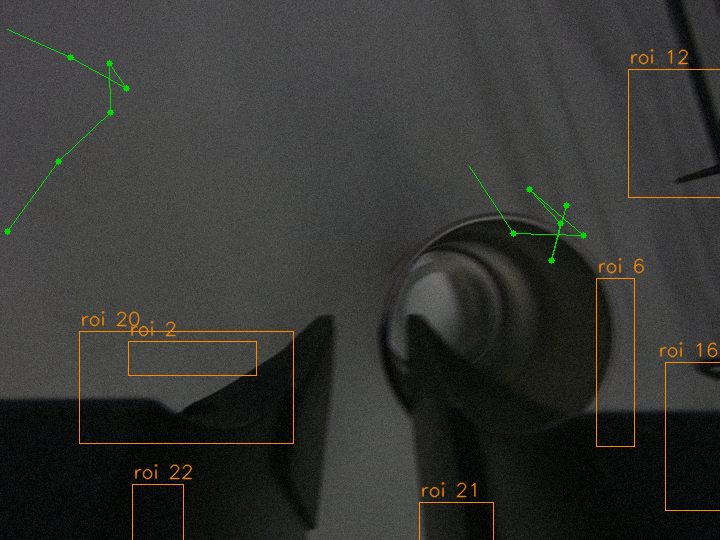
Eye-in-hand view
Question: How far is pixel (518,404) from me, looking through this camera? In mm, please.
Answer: 75 mm

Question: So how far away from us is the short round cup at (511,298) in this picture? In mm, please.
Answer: 196 mm

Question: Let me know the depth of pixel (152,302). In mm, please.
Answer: 211 mm

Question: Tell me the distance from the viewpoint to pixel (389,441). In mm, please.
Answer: 218 mm

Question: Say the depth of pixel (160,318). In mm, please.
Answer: 211 mm

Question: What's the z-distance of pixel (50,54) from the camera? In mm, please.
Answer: 209 mm

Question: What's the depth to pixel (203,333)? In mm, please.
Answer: 213 mm

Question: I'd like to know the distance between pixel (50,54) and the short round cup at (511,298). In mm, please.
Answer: 246 mm

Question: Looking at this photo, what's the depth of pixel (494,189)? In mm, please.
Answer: 222 mm

